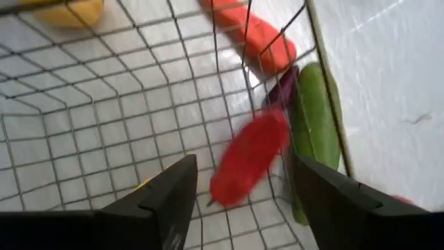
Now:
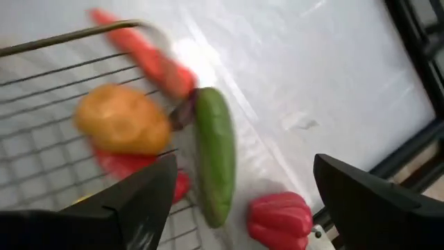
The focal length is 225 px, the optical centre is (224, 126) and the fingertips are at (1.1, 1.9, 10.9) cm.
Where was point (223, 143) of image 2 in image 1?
[325, 127]
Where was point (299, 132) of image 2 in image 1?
[407, 127]
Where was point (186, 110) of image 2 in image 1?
[287, 85]
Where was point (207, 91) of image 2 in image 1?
[313, 64]
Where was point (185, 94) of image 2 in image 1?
[286, 68]
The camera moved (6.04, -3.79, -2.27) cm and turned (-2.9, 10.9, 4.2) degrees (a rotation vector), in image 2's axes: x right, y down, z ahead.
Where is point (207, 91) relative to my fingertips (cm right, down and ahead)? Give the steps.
Match in image 1: (313, 64)
Lens distortion: small
Without the rotation = (313, 64) rotated by (2.9, -10.9, -4.2) degrees = (263, 51)
Shift in x = 263 − 207 = 56 px
Pixels from centre = 263 − 224 = 39 px
Depth = (focal length × move right − pixels from centre × move ahead) / shift = (225 × 6.04 − 39 × (-2.27)) / 56 = (1359 − (-88.53)) / 56 = 1447.53 / 56 = 25.8 cm
Right of the camera = (x − centre x) × depth / focal length = (207 − 224) × 25.8 / 225 = -1.9 cm
Down from the camera = (y − centre y) × depth / focal length = (91 − 126) × 25.8 / 225 = -4.0 cm
Offset = (right, down, depth) − fingertips = (-1.9, -4.0, 25.8) − (1.1, 1.9, 10.9) = (-3.0, -5.9, 14.9) cm
Between the fingers? no
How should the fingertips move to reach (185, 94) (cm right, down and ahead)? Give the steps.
Match in image 1: (286, 68)
Lens distortion: small
Without the rotation = (286, 68) rotated by (2.9, -10.9, -4.2) degrees = (238, 55)
Shift in x = 238 − 185 = 53 px
Pixels from centre = 238 − 224 = 14 px
Depth = (focal length × move right − pixels from centre × move ahead) / shift = (225 × 6.04 − 14 × (-2.27)) / 53 = (1359 − (-31.78)) / 53 = 1390.78 / 53 = 26.2 cm
Right of the camera = (x − centre x) × depth / focal length = (185 − 224) × 26.2 / 225 = -4.5 cm
Down from the camera = (y − centre y) × depth / focal length = (94 − 126) × 26.2 / 225 = -3.7 cm
Offset = (right, down, depth) − fingertips = (-4.5, -3.7, 26.2) − (1.1, 1.9, 10.9) = (-5.6, -5.6, 15.3) cm
Between the fingers? no
